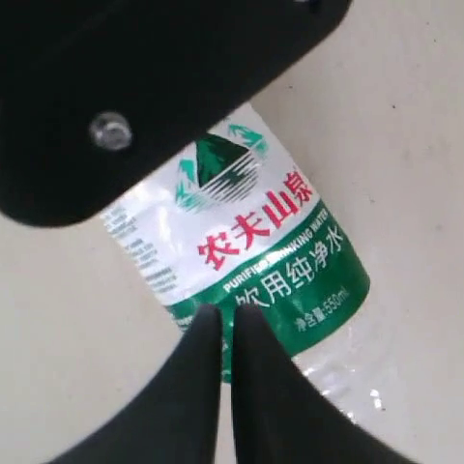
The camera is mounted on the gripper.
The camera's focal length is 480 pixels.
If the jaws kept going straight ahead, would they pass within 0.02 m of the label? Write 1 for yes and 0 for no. 1
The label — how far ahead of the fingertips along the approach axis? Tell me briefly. The label: 0.054 m.
